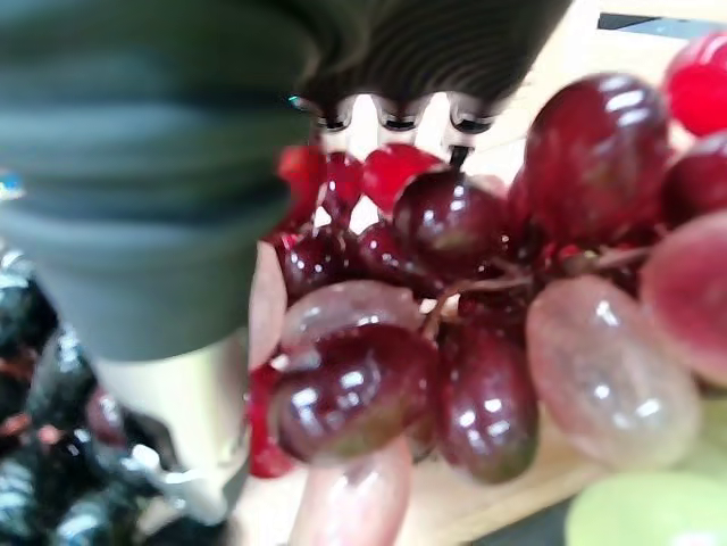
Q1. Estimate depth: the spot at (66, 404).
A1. About 8.0 cm from the camera.

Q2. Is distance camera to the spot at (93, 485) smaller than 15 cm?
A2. yes

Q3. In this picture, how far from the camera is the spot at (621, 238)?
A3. I'd say 8.1 cm.

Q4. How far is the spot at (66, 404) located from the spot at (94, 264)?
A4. Approximately 6.2 cm.

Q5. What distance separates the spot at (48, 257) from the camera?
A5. I'd say 3.7 cm.

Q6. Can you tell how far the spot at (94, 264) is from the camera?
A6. 3.8 cm or so.

